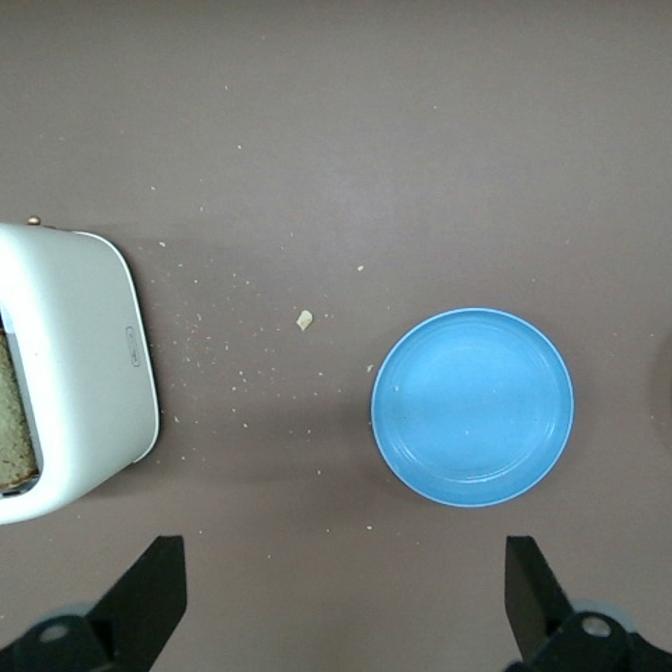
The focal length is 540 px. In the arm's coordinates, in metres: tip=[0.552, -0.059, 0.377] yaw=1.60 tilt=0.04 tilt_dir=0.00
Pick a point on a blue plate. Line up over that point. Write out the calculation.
Blue plate: pixel (471, 405)
Going straight down, the gripper lands at: (371, 355)
Error right in the picture ≈ 0.099 m
Error up in the picture ≈ -0.052 m
Picture right, in the arm's axes = (cos(yaw), sin(yaw)) = (cos(1.60), sin(1.60)) = (-0.029, 1.000)
Picture up, in the arm's axes = (-sin(yaw), cos(yaw)) = (-1.000, -0.029)
Move = error right × picture right + error up × picture up = 0.099 × (-0.029, 1.000) + (-0.052) × (-1.000, -0.029) = (0.049, 0.101) m
Goal = tip + move = (0.552, -0.059) + (0.049, 0.101) = (0.601, 0.042) m
Distance to move = √(0.049² + 0.101²) = 0.112 m
Lined up to begin with (within 0.02 m)? 0.112 ≥ 0.02, so no
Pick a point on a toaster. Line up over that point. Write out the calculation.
Toaster: pixel (58, 287)
Going straight down, the gripper lands at: (371, 355)
Error right in the picture ≈ -0.229 m
Error up in the picture ≈ 0.078 m
Picture right, in the arm's axes = (cos(yaw), sin(yaw)) = (cos(1.60), sin(1.60)) = (-0.029, 1.000)
Picture up, in the arm's axes = (-sin(yaw), cos(yaw)) = (-1.000, -0.029)
Move = error right × picture right + error up × picture up = -0.229 × (-0.029, 1.000) + 0.078 × (-1.000, -0.029) = (-0.071, -0.231) m
Goal = tip + move = (0.552, -0.059) + (-0.071, -0.231) = (0.481, -0.290) m
Distance to move = √((-0.071)² + (-0.231)²) = 0.242 m
Lined up to begin with (within 0.02 m)? 0.242 ≥ 0.02, so no
